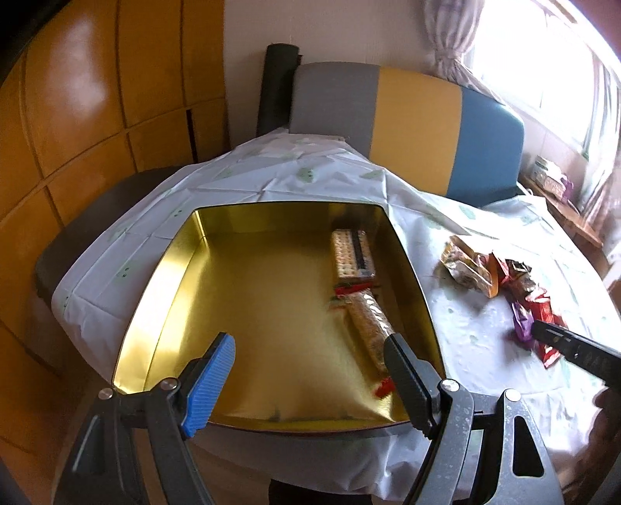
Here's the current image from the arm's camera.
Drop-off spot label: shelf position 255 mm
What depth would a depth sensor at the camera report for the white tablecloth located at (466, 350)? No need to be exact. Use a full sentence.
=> As far as I can tell, the white tablecloth located at (466, 350) is 21 centimeters from the camera.
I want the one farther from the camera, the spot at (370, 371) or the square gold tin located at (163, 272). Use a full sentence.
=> Between the square gold tin located at (163, 272) and the spot at (370, 371), the one that lies farther from the camera is the square gold tin located at (163, 272).
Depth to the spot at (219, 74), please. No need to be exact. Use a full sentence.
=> As far as I can tell, the spot at (219, 74) is 95 centimeters from the camera.
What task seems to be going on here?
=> Wrapped snacks seem to be getting moved between the table and the gold tray with grippers.
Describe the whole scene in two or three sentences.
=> A shiny gold tray holding two wrapped snacks sits on a table covered with a pale, patterned cloth, and more colourful wrapped items lie to the right of it. Dark gripper parts reach in from the bottom and right edges. Behind the table are a striped grey, yellow and blue backrest, a glossy orange-brown panelled surface and a bright curtained window.
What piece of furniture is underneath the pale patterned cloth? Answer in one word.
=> Table
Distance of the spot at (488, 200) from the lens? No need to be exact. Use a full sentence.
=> Seen from the camera, the spot at (488, 200) lies at a depth of 83 centimeters.
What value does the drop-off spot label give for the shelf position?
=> The label gives a shelf position of 255 mm.
